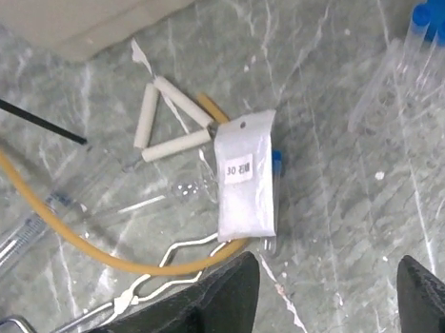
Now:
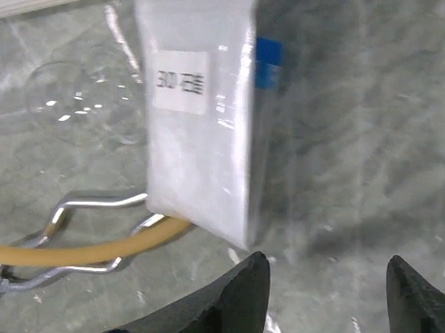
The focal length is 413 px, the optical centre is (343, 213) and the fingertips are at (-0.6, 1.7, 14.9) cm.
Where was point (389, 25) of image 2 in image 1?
[328, 139]
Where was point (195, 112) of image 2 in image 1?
[246, 181]
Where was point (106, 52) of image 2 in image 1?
[198, 169]
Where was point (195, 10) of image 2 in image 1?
[244, 140]
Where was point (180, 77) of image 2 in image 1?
[238, 167]
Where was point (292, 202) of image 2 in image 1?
[294, 229]
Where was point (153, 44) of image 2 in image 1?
[223, 158]
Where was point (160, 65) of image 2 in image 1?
[228, 165]
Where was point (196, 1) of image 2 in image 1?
[243, 138]
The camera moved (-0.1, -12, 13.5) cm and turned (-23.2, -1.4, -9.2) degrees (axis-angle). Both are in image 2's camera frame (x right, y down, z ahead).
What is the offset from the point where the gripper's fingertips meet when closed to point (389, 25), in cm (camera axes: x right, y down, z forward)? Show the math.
In image 1: (328, 139)
Lens distortion: small
With the camera's turn undone = (328, 139) rotated by (23.2, 1.4, 9.2) degrees = (366, -59)
Shift in y = -59 - 25 = -84 px
Pixels from centre = -59 - 213 = -272 px
Depth = (focal length * move down - pixels from centre * move ahead) / shift = (413 * (-12) - (-272) * 13.5) / (-84) = (-4956 - (-3672)) / (-84) = -1284 / (-84) = 15.3 cm
Right of the camera = (x - centre x) * depth / focal length = (389 - 343) * 15.3 / 413 = 1.7 cm
Down from the camera = (y - centre y) * depth / focal length = (25 - 213) * 15.3 / 413 = -7.0 cm
From the fingertips = (right, down, depth) - fingertips = (1.7, -7.0, 15.3) - (-0.6, 1.7, 14.9) = (2.3, -8.7, 0.4) cm
Between the fingers? no
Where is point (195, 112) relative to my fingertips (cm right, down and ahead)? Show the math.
In image 1: (246, 181)
Lens distortion: small
With the camera's turn undone = (246, 181) rotated by (23.2, 1.4, 9.2) degrees = (266, -19)
Shift in y = -19 - 112 = -131 px
Pixels from centre = -19 - 213 = -232 px
Depth = (focal length * move down - pixels from centre * move ahead) / shift = (413 * (-12) - (-232) * 13.5) / (-131) = (-4956 - (-3132)) / (-131) = -1824 / (-131) = 13.9 cm
Right of the camera = (x - centre x) * depth / focal length = (195 - 343) * 13.9 / 413 = -5.0 cm
Down from the camera = (y - centre y) * depth / focal length = (112 - 213) * 13.9 / 413 = -3.4 cm
From the fingertips = (right, down, depth) - fingertips = (-5.0, -3.4, 13.9) - (-0.6, 1.7, 14.9) = (-4.4, -5.1, -1.0) cm
Between the fingers? no
